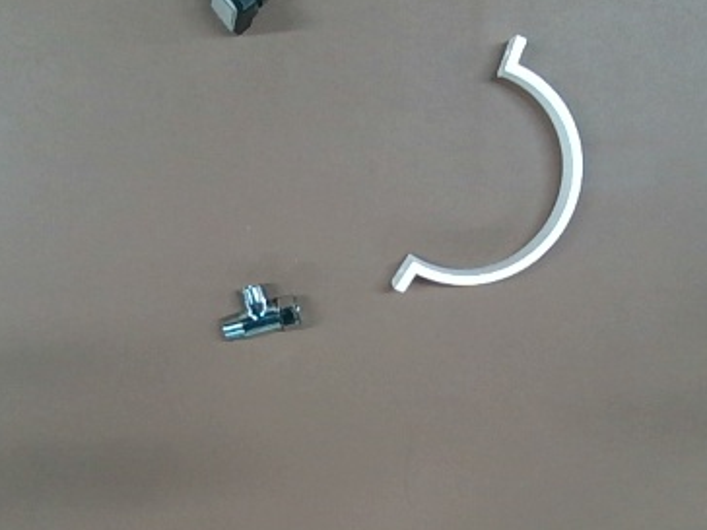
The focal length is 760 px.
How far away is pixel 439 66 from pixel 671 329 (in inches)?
10.41

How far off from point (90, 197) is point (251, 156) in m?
0.123

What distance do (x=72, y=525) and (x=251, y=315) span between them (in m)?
0.234

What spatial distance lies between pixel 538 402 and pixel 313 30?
0.326 m

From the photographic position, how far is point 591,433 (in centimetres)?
59.4

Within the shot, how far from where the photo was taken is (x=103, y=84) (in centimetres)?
54.5

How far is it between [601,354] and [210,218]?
1.034ft

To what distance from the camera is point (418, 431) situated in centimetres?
58.8

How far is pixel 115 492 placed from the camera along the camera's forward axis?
0.582 m

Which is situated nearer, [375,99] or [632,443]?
[375,99]

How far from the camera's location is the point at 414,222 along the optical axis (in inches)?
22.34

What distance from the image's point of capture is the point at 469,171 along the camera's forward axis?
1.854ft

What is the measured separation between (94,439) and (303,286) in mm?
208

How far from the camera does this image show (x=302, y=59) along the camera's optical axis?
0.550 meters

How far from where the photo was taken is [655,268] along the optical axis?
58.0cm

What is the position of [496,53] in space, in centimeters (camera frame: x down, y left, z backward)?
(-14.8, -10.0, -55.6)

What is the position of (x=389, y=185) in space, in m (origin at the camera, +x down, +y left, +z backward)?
(-0.057, -0.026, -0.564)

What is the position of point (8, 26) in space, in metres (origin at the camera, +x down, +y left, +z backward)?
(-0.169, 0.245, -0.537)

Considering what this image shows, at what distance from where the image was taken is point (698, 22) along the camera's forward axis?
56.0 cm
